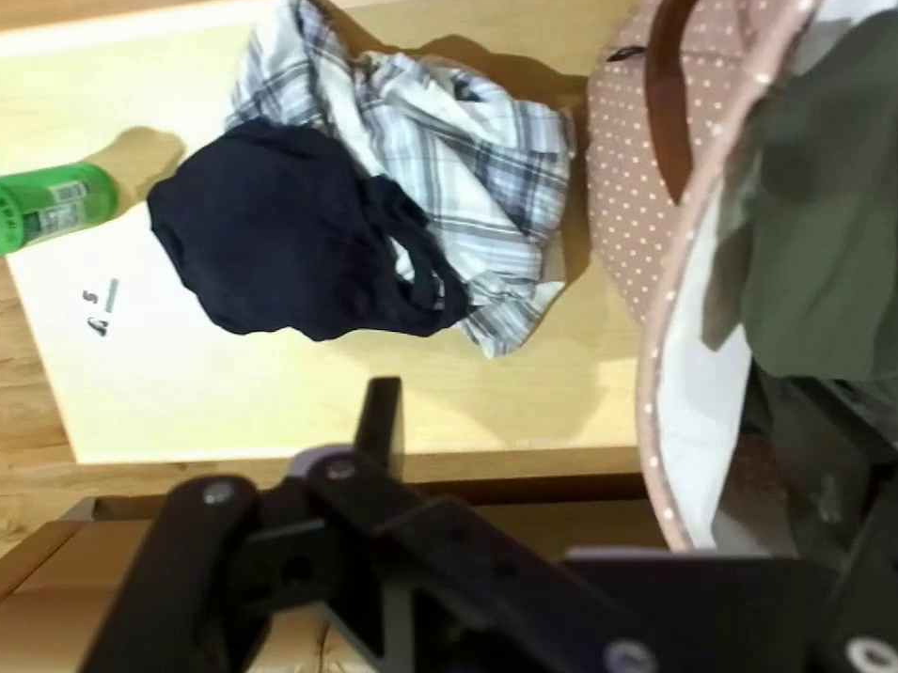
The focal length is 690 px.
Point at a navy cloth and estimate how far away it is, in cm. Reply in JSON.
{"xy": [272, 231], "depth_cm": 64.7}
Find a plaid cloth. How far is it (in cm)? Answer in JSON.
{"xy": [469, 165], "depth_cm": 60.8}
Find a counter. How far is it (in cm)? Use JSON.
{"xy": [168, 411], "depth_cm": 81.8}
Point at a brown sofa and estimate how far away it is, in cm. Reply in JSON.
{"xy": [36, 608], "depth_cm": 107.1}
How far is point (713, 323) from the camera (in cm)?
30.7
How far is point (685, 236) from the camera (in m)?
0.261
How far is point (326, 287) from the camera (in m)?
0.662
